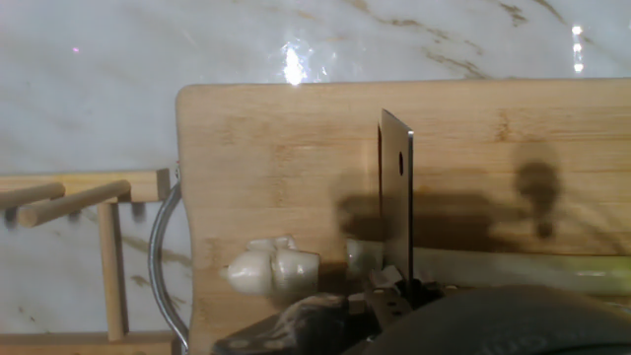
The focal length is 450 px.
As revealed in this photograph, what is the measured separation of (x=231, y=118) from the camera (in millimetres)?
280

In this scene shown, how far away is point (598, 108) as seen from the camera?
0.281 metres

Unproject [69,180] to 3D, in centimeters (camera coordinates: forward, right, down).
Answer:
(28.3, -16.0, 0.0)

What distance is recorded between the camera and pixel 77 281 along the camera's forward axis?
311mm

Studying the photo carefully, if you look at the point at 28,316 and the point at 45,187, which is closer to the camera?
the point at 45,187

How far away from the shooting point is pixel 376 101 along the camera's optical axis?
0.279 m

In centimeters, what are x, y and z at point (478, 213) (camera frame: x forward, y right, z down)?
(28.9, 10.1, 2.1)

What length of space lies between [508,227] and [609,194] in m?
0.068

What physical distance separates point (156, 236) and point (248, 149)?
0.293 feet

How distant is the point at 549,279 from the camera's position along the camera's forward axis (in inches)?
11.23

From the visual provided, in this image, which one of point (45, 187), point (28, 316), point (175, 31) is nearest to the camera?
point (45, 187)

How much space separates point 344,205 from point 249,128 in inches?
3.06

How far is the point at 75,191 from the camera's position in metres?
0.282

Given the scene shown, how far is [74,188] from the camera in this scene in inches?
11.12

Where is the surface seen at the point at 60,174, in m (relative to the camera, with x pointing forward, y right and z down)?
(0.287, -0.168, -0.004)

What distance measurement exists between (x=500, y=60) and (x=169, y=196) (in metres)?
0.237

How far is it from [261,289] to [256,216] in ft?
0.151

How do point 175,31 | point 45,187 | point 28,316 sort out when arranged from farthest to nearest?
1. point 28,316
2. point 175,31
3. point 45,187

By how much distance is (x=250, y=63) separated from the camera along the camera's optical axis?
296 mm

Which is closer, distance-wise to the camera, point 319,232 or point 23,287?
point 319,232

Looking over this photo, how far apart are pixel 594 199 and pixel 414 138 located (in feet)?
0.402

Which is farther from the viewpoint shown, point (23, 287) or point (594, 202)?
point (23, 287)

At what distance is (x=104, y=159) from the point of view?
30.2 centimetres
